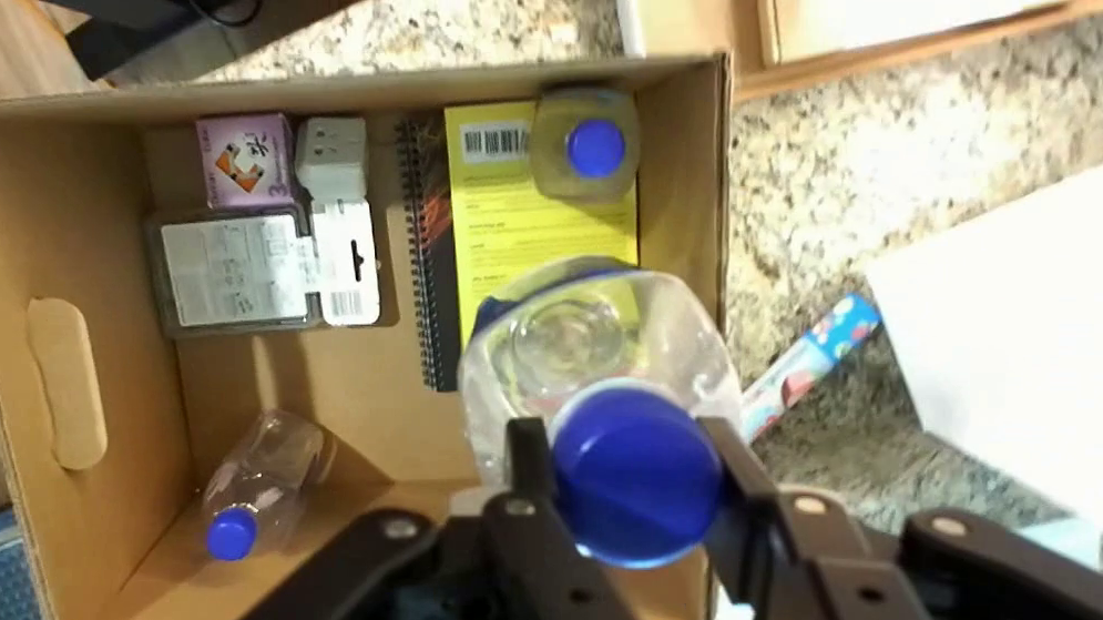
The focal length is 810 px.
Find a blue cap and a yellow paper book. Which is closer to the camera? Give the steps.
Blue cap: at (637, 464), depth: about 15.1 cm
Yellow paper book: at (520, 229), depth: about 61.0 cm
Compare the depths: 15.1 < 61.0
Closer: blue cap
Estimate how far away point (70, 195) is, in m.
0.510
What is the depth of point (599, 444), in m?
0.151
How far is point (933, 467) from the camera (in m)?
0.702
